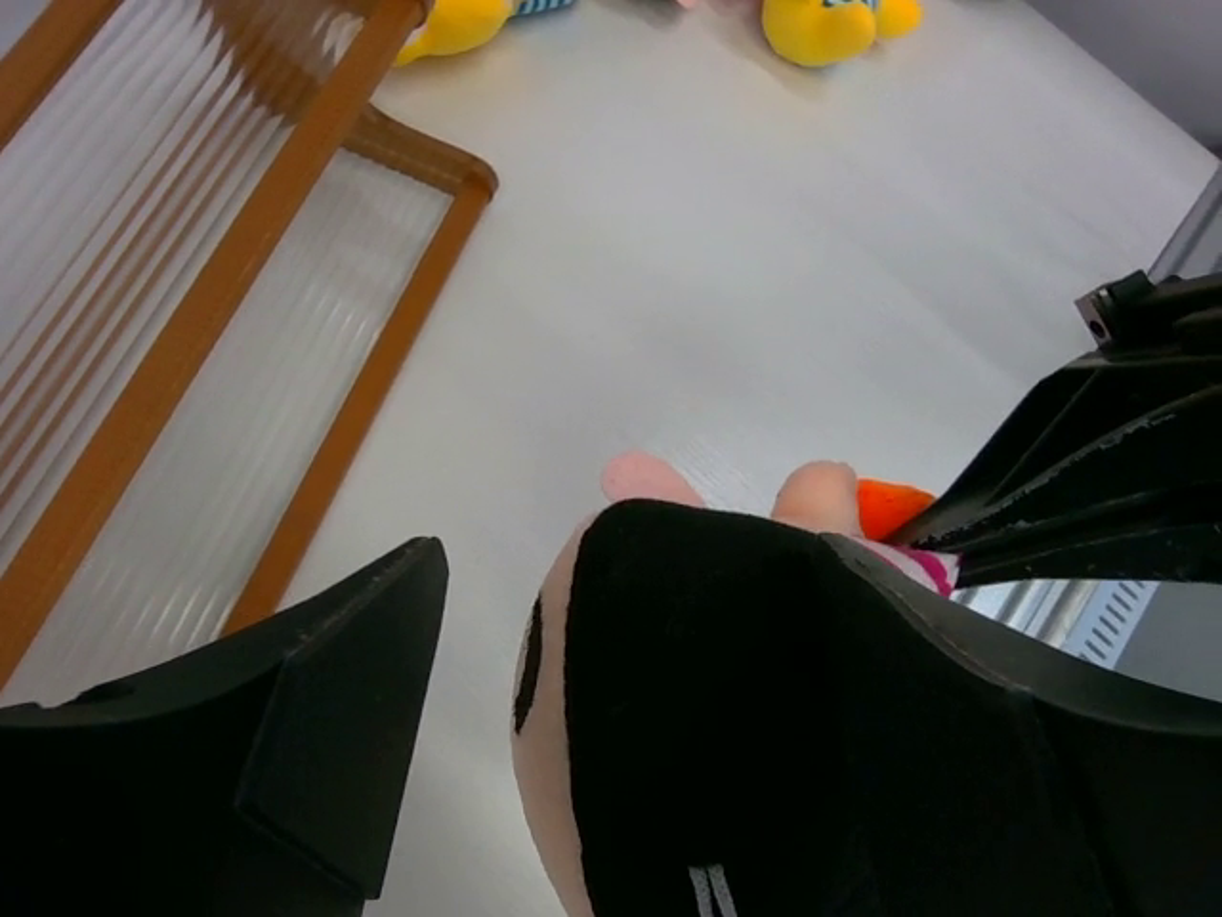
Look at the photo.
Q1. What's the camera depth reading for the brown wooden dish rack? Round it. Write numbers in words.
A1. forty-nine centimetres

